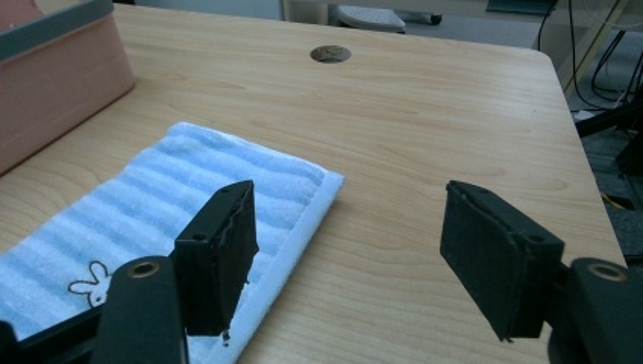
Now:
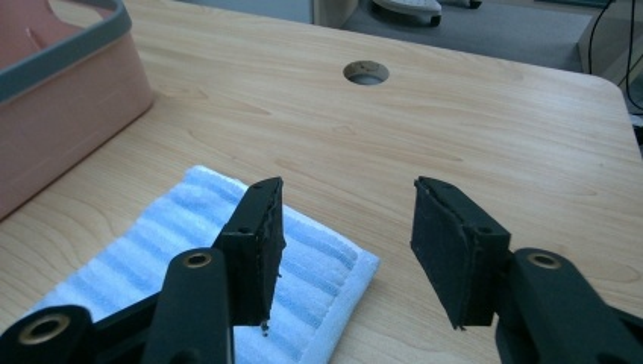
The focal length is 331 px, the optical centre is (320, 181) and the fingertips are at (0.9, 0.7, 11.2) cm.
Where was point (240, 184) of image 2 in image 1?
[219, 132]
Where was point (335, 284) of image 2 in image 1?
[306, 196]
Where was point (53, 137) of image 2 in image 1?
[43, 104]
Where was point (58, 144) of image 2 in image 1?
[47, 112]
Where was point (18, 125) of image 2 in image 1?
[11, 87]
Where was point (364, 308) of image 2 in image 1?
[333, 223]
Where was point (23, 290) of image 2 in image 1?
[14, 231]
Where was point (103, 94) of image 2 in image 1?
[89, 69]
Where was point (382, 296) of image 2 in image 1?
[349, 213]
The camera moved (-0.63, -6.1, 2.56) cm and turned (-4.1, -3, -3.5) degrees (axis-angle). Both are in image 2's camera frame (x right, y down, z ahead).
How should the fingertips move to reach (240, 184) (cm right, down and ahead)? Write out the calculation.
Match in image 1: (219, 132)
Lens distortion: small
Without the rotation = (219, 132) rotated by (4.1, 3, 3.5) degrees = (240, 103)
Disparity in y = 103 − 184 = -81 px
Pixels from centre = 103 − 181 = -78 px
Depth = (focal length × move down − pixels from centre × move ahead) ÷ disparity = (331 × (-6.1) − (-78) × 2.56) ÷ (-81) = (-2019.1 − (-199.68)) ÷ (-81) = -1819.42 ÷ (-81) = 22.5 cm
Right of the camera = (x − centre x) × depth ÷ focal length = (240 − 320) × 22.5 ÷ 331 = -5.4 cm
Down from the camera = (y − centre y) × depth ÷ focal length = (184 − 181) × 22.5 ÷ 331 = 0.2 cm
From the fingertips = (right, down, depth) − fingertips = (-5.4, 0.2, 22.5) − (0.9, 0.7, 11.2) = (-6.3, -0.5, 11.3) cm
Would the fingertips close on that exact spot? no
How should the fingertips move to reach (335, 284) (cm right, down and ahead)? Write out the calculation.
Match in image 1: (306, 196)
Lens distortion: small
Without the rotation = (306, 196) rotated by (4.1, 3, 3.5) degrees = (323, 172)
Disparity in y = 172 − 284 = -112 px
Pixels from centre = 172 − 181 = -9 px
Depth = (focal length × move down − pixels from centre × move ahead) ÷ disparity = (331 × (-6.1) − (-9) × 2.56) ÷ (-112) = (-2019.1 − (-23.04)) ÷ (-112) = -1996.06 ÷ (-112) = 17.8 cm
Right of the camera = (x − centre x) × depth ÷ focal length = (335 − 320) × 17.8 ÷ 331 = 0.8 cm
Down from the camera = (y − centre y) × depth ÷ focal length = (284 − 181) × 17.8 ÷ 331 = 5.5 cm
From the fingertips = (right, down, depth) − fingertips = (0.8, 5.5, 17.8) − (0.9, 0.7, 11.2) = (-0.1, 4.8, 6.6) cm
Would the fingertips close on that exact spot? no
